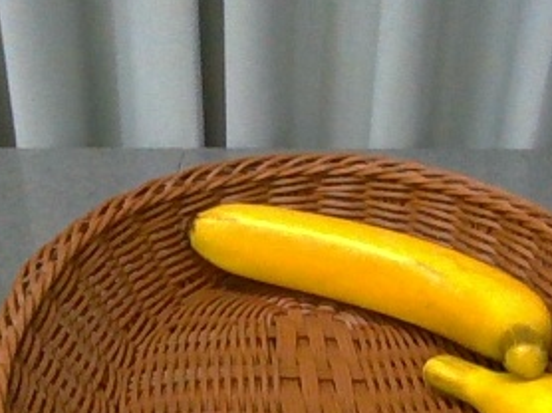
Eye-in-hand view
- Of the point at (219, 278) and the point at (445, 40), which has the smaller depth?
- The point at (219, 278).
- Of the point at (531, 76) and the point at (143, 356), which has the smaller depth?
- The point at (143, 356).
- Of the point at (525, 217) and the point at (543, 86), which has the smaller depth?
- The point at (525, 217).
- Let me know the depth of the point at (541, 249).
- 37.8cm.
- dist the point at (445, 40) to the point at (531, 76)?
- 7.3cm.
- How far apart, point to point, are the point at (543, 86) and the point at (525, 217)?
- 29.4cm.
